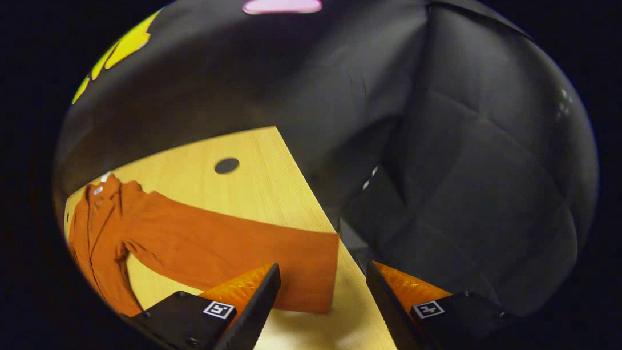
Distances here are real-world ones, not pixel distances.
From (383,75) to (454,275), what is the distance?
28.10 inches

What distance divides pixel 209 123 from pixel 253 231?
1.172 feet

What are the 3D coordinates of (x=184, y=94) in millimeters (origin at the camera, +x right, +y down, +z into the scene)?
(-297, -213, 308)

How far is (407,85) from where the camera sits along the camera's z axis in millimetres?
434

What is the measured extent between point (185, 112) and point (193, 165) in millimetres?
166

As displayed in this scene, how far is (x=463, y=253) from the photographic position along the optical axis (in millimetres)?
329

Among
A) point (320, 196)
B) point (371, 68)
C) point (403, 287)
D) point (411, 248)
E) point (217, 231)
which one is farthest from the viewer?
point (320, 196)

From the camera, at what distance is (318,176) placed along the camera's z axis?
0.633 metres

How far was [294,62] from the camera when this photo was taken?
36.4cm

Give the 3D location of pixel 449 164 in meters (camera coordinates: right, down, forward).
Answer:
(0.346, -0.035, 0.365)

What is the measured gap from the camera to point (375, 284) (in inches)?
4.04

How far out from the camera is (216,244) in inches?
7.66

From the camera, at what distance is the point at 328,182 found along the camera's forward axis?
2.199 ft

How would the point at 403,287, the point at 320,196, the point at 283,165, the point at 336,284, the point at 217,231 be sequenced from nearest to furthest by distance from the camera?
1. the point at 403,287
2. the point at 336,284
3. the point at 217,231
4. the point at 283,165
5. the point at 320,196

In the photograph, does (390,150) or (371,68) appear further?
(390,150)

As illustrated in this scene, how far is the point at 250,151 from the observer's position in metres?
0.360

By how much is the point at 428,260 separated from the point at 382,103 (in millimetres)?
586

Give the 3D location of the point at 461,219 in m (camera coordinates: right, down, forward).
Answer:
(0.390, 0.127, 0.345)

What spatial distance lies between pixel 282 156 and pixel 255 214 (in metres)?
0.149

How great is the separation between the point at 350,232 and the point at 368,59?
80.4 centimetres

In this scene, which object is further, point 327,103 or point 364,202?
point 364,202

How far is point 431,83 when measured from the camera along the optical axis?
1.151 ft

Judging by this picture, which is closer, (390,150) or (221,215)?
(221,215)
